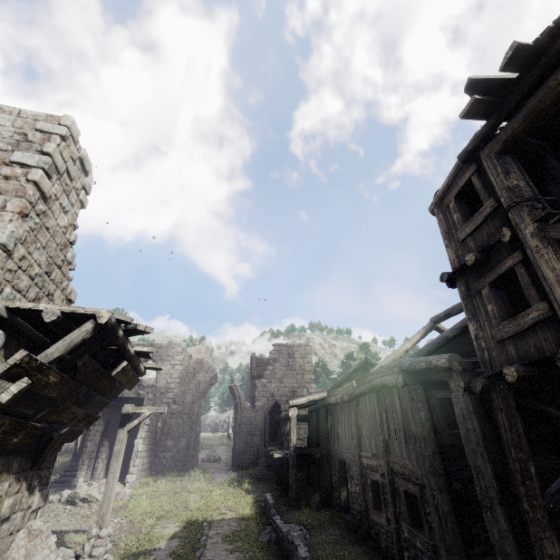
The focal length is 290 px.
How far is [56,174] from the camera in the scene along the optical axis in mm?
7099

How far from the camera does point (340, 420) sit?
1514 centimetres

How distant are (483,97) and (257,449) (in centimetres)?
2804

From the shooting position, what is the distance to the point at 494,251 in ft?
22.8

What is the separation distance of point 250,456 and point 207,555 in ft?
55.3

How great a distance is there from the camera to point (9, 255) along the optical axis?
576 cm

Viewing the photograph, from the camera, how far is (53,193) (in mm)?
7071

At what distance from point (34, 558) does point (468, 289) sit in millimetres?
12671

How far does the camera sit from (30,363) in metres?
4.85

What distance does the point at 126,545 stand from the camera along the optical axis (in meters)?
11.0

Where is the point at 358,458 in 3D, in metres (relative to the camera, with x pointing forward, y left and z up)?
(12.09, -3.27, -7.41)

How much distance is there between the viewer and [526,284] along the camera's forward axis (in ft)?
19.8

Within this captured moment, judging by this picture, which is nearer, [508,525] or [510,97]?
[508,525]

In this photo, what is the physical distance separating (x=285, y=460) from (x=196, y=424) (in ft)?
36.9

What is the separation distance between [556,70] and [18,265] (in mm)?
11459

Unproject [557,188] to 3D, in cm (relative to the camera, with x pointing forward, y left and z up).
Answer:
(704, -678, 222)

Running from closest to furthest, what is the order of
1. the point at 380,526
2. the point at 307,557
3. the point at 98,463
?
the point at 307,557 → the point at 380,526 → the point at 98,463

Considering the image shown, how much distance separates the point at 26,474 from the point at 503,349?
460 inches

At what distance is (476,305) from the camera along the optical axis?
7.31 metres

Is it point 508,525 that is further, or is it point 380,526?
point 380,526

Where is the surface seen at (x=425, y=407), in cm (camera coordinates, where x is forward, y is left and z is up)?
(857, -430, -376)

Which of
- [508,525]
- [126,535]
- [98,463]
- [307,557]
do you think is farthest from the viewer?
[98,463]

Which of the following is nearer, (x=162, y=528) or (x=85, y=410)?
(x=85, y=410)
